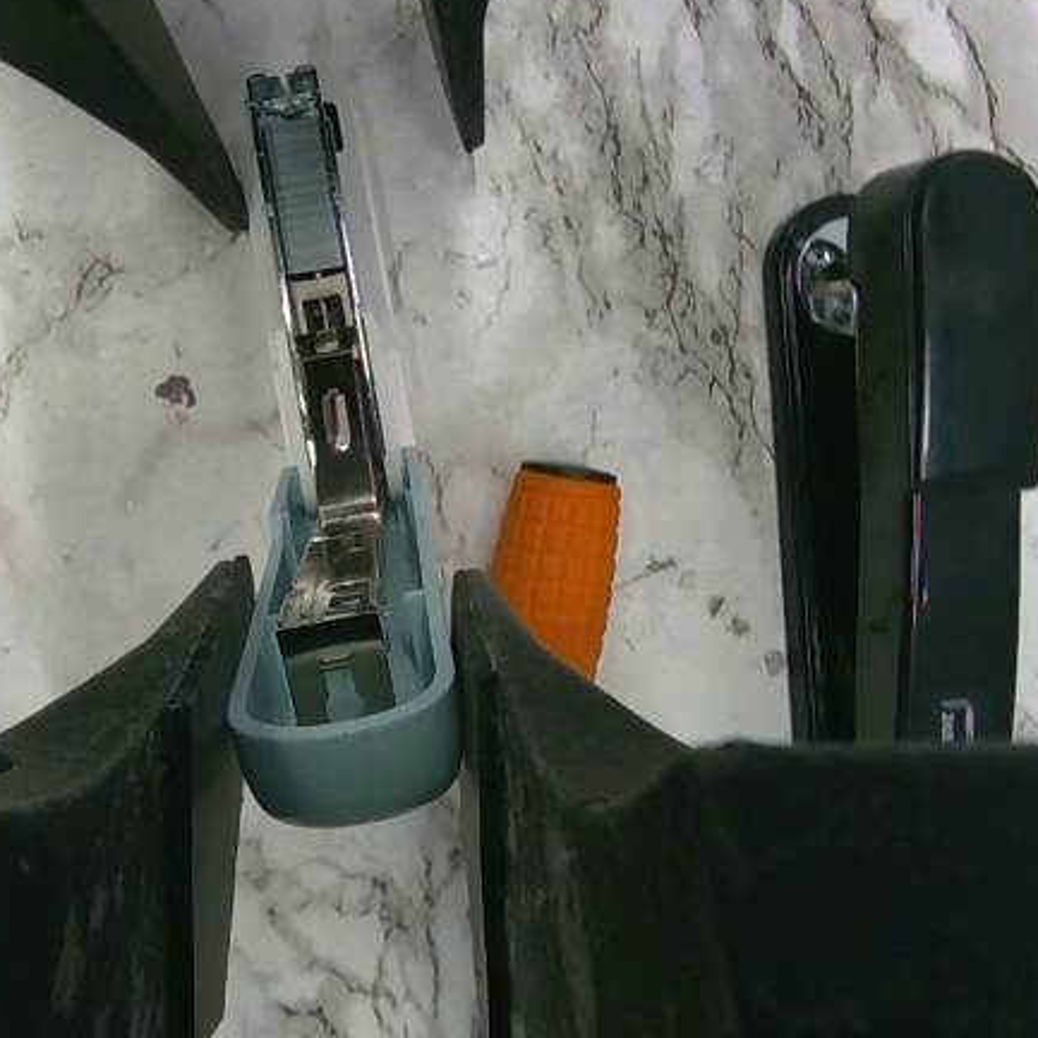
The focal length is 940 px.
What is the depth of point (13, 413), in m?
0.224
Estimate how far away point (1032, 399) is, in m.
0.172
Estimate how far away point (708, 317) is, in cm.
22.6
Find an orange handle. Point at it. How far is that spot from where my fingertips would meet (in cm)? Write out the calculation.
Where the fingertips would meet: at (363, 593), depth ≈ 14.9 cm
Orange handle: at (554, 557), depth ≈ 19.6 cm
Forward = object depth − fingertip depth = 19.6 − 14.9 = 4.7 cm
Right of the fingertips ≈ 3.8 cm
Down from the fingertips ≈ -0.1 cm
Total distance = √(forward² + right² + down²) = √(4.7² + 3.8² + (-0.1)²) = 6.0 cm
